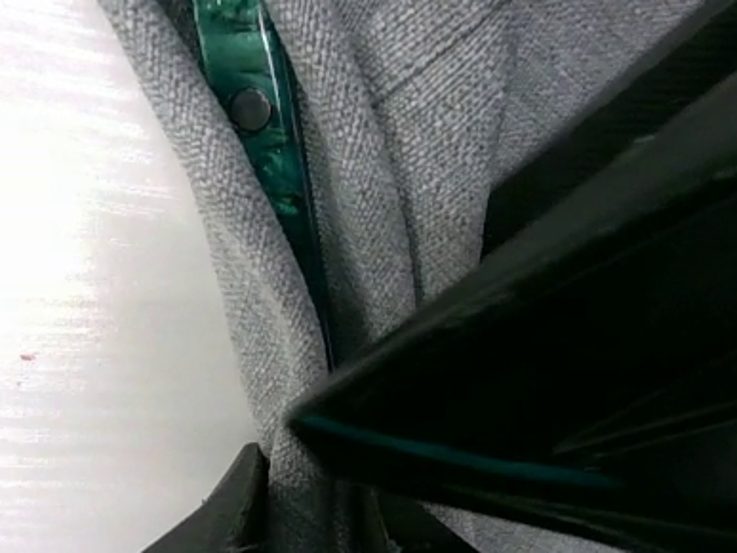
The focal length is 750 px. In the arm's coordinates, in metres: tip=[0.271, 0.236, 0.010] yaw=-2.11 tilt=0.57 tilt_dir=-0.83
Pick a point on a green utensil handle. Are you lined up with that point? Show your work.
Green utensil handle: pixel (252, 92)
Where the gripper would land: (310, 464)
Offset right in the image ≈ -0.010 m
Offset up in the image ≈ 0.070 m
Image right, in the arm's axes = (cos(yaw), sin(yaw)) = (cos(-2.11), sin(-2.11)) = (-0.513, -0.858)
Image up, in the arm's axes = (-sin(yaw), cos(yaw)) = (0.858, -0.513)
Move = offset right * image right + offset up * image up = -0.010 * (-0.513, -0.858) + 0.070 * (0.858, -0.513) = (0.065, -0.027) m
Goal = tip + move = (0.271, 0.236) + (0.065, -0.027) = (0.336, 0.209) m
Distance to move = sqrt(0.065^2 + (-0.027)^2) = 0.070 m
Lined up (within 0.02 m)? 0.070 >= 0.02, so no
